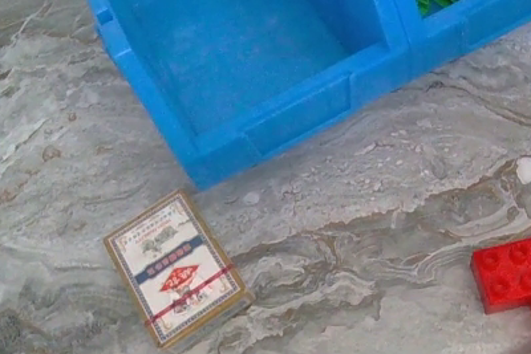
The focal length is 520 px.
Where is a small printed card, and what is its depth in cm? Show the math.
Position in the image: (181, 276)
Endpoints: (131, 292), (218, 245)
Size in pixels = √((218 − 131)² + (292 − 245)²) = 99 px
Actual size ≈ 5.7 cm
Depth = focal length × actual size ÷ size in pixels = 520 × 5.7 ÷ 99 = 29.9 cm
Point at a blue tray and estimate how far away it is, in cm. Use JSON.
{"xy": [258, 20], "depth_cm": 41.5}
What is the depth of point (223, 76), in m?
0.394
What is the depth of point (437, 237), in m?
0.314
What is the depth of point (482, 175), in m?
0.329
